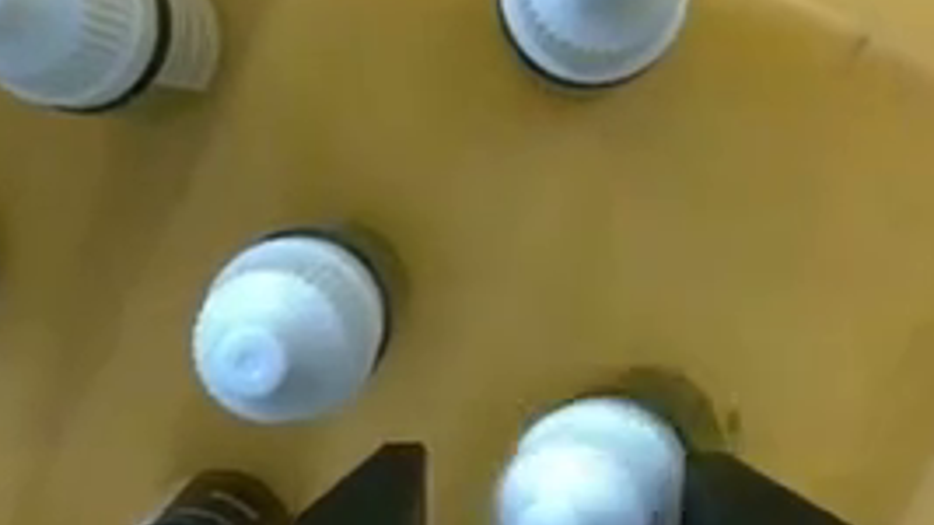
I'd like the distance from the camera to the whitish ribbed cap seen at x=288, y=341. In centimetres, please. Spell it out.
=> Ten centimetres
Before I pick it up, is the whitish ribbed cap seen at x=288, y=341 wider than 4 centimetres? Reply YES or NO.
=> NO
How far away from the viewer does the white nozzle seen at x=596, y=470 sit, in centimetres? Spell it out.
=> Ten centimetres
